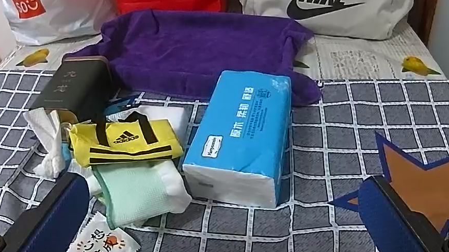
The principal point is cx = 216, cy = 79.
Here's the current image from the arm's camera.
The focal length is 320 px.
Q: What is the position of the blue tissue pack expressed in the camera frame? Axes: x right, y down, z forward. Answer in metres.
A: [0.008, 0.071, 0.283]
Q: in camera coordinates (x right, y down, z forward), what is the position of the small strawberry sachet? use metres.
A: [-0.119, 0.162, 0.262]
